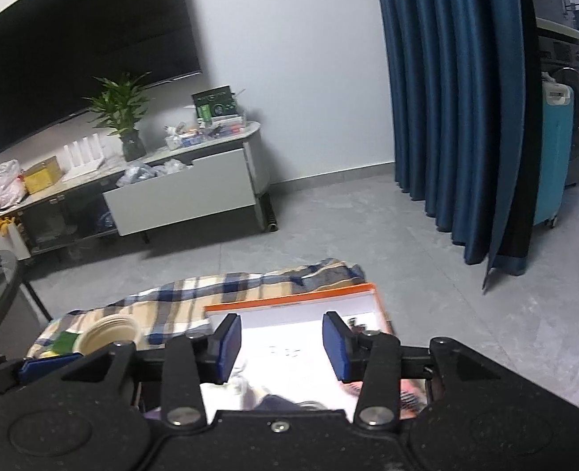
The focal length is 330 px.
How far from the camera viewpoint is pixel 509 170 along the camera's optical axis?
2.507 feet

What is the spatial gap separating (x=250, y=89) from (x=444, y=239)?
1.15 m

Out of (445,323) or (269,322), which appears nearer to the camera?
(269,322)

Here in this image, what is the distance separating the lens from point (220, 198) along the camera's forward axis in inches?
50.81

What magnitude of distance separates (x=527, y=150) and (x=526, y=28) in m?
0.34

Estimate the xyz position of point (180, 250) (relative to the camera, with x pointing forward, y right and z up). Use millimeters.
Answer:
(1497, -507, -69)

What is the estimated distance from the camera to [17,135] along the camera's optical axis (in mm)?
1348

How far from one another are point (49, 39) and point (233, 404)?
189.4 cm

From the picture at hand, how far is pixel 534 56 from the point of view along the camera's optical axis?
0.61m

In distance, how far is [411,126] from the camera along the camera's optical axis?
136.3cm

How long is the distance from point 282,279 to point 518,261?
34.73 inches

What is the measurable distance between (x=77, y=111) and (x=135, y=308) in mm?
1420

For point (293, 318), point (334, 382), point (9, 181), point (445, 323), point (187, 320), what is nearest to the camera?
point (334, 382)

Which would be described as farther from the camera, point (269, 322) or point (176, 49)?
point (176, 49)

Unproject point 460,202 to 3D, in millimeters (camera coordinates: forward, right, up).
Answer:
(1090, 624, 120)

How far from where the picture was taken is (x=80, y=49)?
123.1cm

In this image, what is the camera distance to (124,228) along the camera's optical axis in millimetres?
1283

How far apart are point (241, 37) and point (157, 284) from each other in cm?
122.1

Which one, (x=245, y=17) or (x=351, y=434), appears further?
(x=245, y=17)

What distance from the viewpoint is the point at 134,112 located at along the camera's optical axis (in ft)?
4.31

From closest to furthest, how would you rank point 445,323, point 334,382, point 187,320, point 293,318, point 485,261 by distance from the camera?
point 334,382, point 293,318, point 187,320, point 445,323, point 485,261

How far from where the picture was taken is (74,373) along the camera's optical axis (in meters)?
0.07

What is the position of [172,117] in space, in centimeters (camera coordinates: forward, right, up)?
(155.1, -59.3, 60.8)
